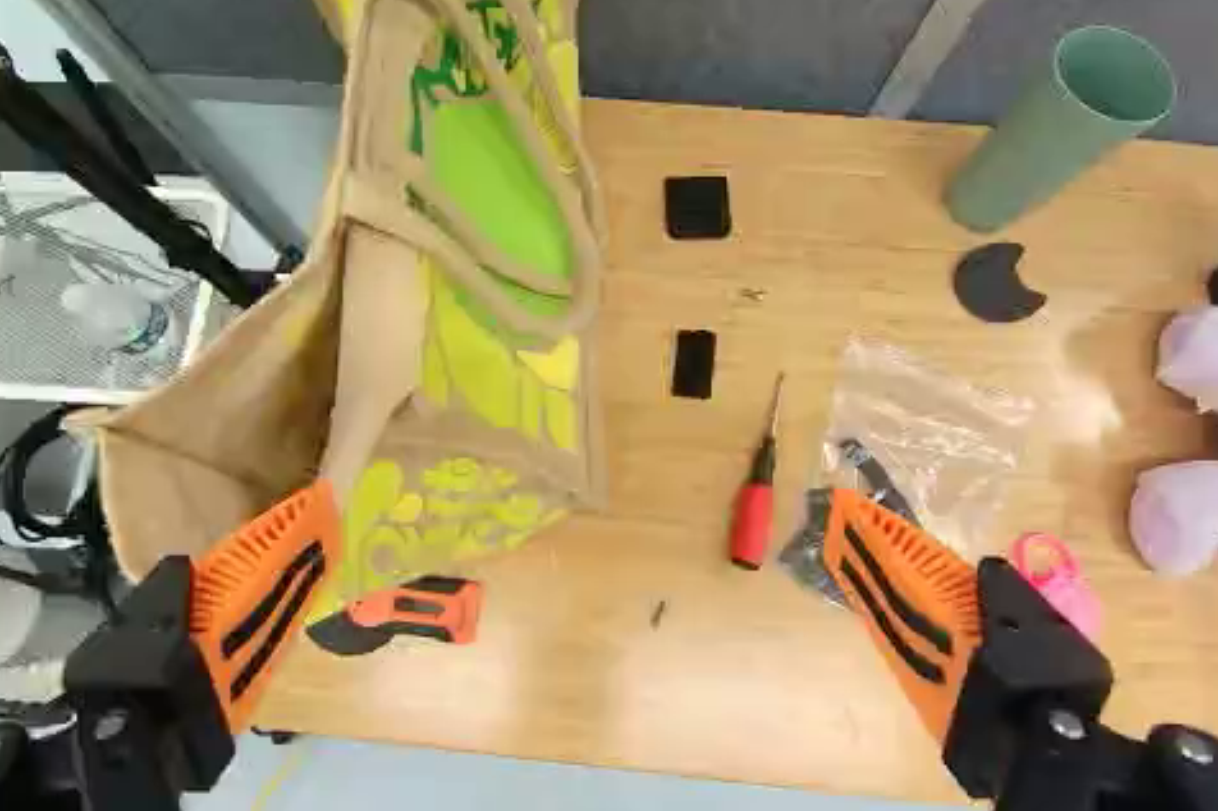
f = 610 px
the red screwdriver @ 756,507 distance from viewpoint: 47.9 centimetres
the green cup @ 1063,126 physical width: 7.6 centimetres
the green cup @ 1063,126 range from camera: 44.1 centimetres
